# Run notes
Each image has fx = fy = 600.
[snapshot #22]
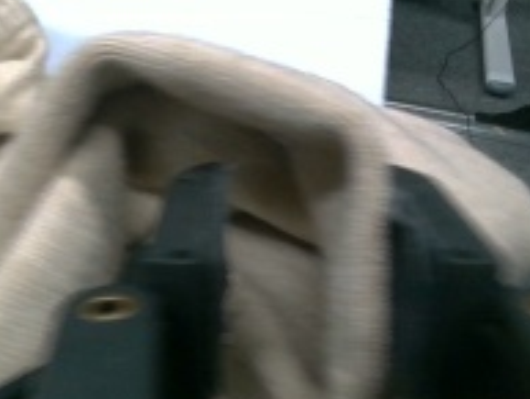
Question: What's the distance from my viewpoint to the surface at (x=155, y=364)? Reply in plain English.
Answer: It's about 62 mm away.

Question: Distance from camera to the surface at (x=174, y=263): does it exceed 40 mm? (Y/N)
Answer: Y

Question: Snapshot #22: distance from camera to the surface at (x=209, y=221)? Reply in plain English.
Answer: 86 mm or so.

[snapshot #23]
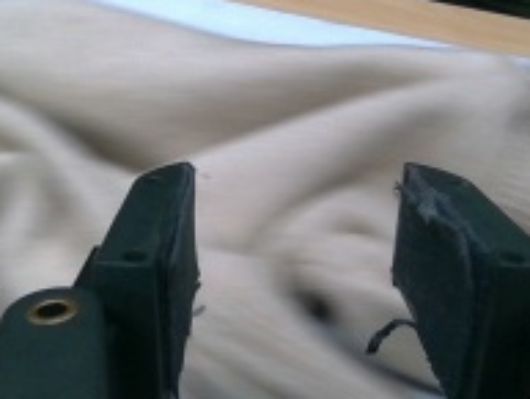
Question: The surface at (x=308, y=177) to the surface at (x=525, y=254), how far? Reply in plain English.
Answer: About 138 mm, straight-line.

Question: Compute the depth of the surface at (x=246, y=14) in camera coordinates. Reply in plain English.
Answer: It's about 379 mm away.

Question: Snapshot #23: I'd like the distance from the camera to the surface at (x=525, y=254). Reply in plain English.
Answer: 77 mm or so.

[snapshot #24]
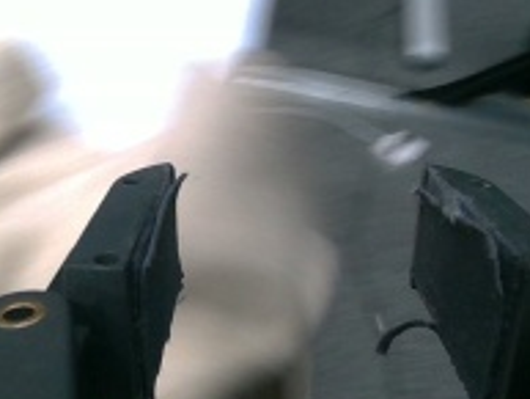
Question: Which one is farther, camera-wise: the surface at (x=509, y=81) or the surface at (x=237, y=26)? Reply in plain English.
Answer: The surface at (x=509, y=81) is more distant.

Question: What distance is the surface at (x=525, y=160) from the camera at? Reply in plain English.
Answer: The depth is 1217 mm.

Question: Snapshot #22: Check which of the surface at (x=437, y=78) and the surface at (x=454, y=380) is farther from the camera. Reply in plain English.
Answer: The surface at (x=437, y=78) is the more distant one.

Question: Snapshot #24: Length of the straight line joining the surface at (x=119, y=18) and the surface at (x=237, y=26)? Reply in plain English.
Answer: Estimated: 52 mm.

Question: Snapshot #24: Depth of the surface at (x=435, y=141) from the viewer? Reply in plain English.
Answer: Somewhere near 1219 mm.

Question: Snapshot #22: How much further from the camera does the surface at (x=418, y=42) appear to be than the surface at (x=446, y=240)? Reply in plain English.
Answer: 1511 mm.

